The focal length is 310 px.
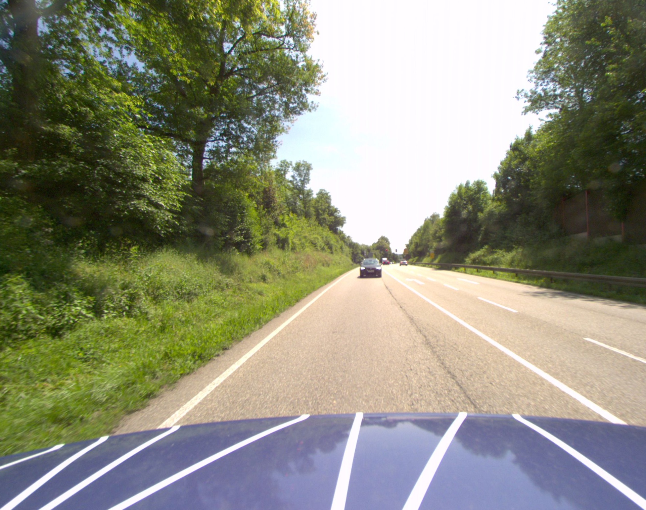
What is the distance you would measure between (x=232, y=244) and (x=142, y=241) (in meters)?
7.33

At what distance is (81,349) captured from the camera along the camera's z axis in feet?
17.7

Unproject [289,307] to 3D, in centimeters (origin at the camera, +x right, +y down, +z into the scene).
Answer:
(-102, 175, 1025)

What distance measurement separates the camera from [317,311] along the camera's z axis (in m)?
9.74

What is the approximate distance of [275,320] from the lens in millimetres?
8355

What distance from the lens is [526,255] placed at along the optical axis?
22.1 metres

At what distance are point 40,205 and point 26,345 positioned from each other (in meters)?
5.94

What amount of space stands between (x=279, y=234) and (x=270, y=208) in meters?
3.59

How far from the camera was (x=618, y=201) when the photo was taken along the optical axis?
1390 centimetres

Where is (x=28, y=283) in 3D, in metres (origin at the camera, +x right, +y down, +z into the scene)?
(-5.30, 0.54, 6.31)

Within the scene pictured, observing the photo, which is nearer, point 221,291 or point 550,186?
point 221,291

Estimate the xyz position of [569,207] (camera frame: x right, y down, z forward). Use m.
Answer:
(18.59, -3.55, 20.88)

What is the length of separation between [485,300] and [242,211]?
13.2 metres

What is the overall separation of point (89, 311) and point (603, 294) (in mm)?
15279

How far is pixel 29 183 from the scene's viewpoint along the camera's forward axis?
8.61 metres

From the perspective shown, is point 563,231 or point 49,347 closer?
point 49,347

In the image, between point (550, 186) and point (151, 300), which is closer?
point (151, 300)

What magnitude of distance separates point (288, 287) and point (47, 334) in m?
11.4

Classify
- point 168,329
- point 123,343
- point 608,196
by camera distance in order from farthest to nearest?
point 608,196
point 168,329
point 123,343

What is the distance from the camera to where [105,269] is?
820 cm

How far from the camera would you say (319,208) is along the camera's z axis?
214 feet

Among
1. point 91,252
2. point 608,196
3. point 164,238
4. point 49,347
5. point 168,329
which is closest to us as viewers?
point 49,347

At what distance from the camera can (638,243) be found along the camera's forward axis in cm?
1315
